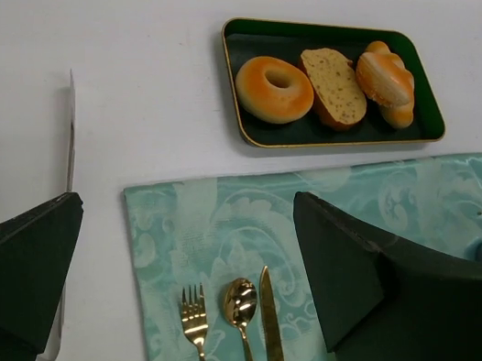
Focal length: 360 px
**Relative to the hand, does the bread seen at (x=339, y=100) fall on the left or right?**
Going by the photo, right.

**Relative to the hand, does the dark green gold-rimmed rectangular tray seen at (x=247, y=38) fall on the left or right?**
Going by the photo, right.

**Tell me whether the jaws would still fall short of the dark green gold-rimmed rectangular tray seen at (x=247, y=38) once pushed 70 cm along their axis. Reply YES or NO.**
NO

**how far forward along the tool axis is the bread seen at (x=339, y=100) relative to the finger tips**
10.4 in in the pointing direction.

